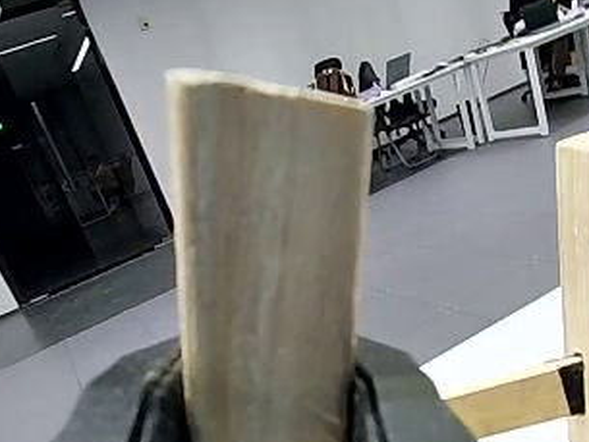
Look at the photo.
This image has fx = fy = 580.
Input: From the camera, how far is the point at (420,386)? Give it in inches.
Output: The range from the camera to the point at (420,386) is 2.9 inches.
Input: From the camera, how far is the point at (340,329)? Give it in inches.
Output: The range from the camera to the point at (340,329) is 3.0 inches.
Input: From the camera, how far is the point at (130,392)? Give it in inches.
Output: The range from the camera to the point at (130,392) is 2.8 inches.
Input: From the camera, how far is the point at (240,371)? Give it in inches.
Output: The range from the camera to the point at (240,371) is 2.9 inches.
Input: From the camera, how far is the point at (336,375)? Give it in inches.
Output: The range from the camera to the point at (336,375) is 3.0 inches.
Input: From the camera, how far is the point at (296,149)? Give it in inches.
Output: The range from the camera to the point at (296,149) is 2.9 inches.
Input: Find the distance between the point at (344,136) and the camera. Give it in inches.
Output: From the lens, the point at (344,136) is about 3.0 inches away.
